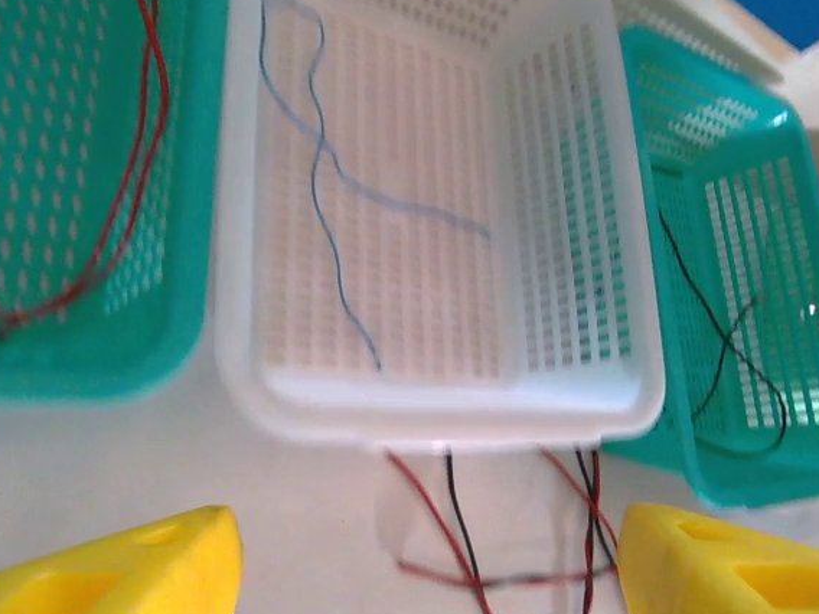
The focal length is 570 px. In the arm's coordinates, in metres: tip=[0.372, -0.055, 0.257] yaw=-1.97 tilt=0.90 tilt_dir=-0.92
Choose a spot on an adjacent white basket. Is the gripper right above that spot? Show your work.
Adjacent white basket: pixel (475, 94)
Where the gripper would land: (182, 513)
Error right in the image ≈ 0.185 m
Error up in the image ≈ 0.318 m
Image right, in the arm's axes = (cos(yaw), sin(yaw)) = (cos(-1.97), sin(-1.97)) = (-0.389, -0.921)
Image up, in the arm's axes = (-sin(yaw), cos(yaw)) = (0.921, -0.389)
Move = error right * image right + error up * image up = 0.185 * (-0.389, -0.921) + 0.318 * (0.921, -0.389) = (0.221, -0.294) m
New position = tip + move = (0.372, -0.055) + (0.221, -0.294) = (0.593, -0.349) m
Distance to move = sqrt(0.221^2 + (-0.294)^2) = 0.368 m
Lined up (within 0.02 m)? 0.368 >= 0.02, so no
